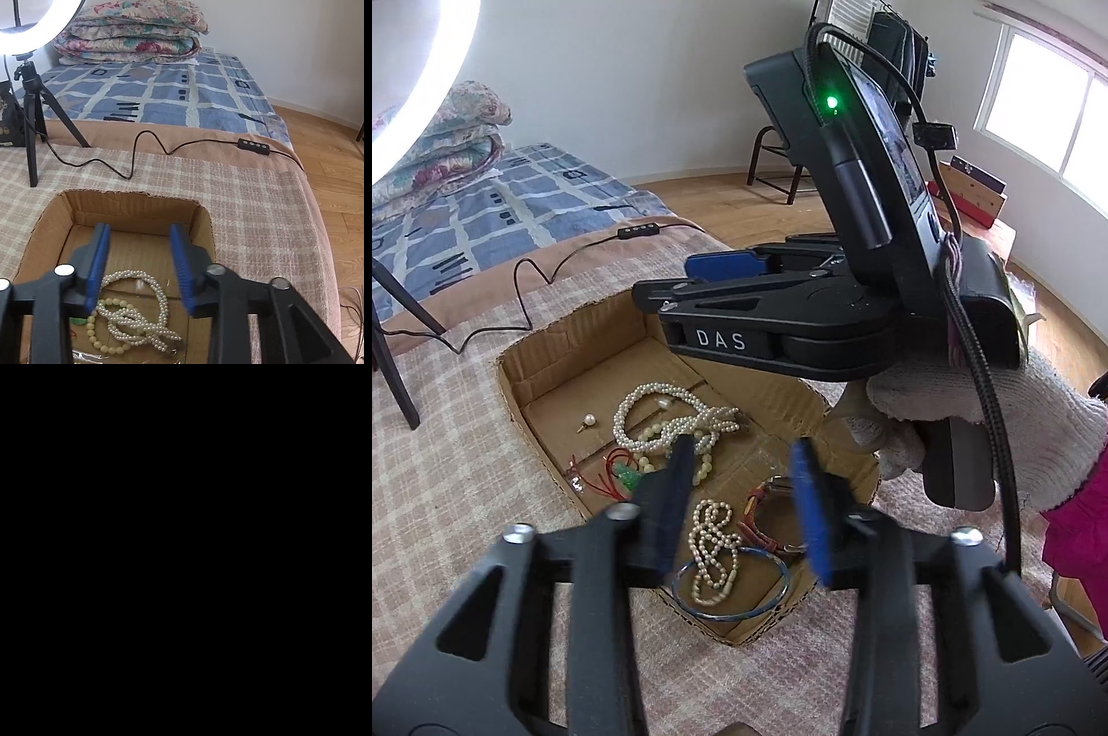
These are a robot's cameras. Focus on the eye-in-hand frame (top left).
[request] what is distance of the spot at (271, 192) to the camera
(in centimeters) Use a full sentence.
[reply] The estimated depth of the spot at (271, 192) from the camera is 33.7 cm.
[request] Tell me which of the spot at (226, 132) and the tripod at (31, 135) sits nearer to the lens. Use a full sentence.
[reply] From the camera's viewpoint, the closer of the spot at (226, 132) and the tripod at (31, 135) is the tripod at (31, 135).
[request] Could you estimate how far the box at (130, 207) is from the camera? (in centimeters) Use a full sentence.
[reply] Seen from the camera, the box at (130, 207) lies at a depth of 23.6 cm.
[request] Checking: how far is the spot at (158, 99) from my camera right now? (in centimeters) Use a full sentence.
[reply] The camera sees the spot at (158, 99) at a depth of 59.1 cm.
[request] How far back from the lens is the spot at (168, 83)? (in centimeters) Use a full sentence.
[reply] From the lens, the spot at (168, 83) is about 69.4 cm away.
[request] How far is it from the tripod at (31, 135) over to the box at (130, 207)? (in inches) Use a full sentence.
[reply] The vector from the tripod at (31, 135) to the box at (130, 207) has a length of 8.2 in.
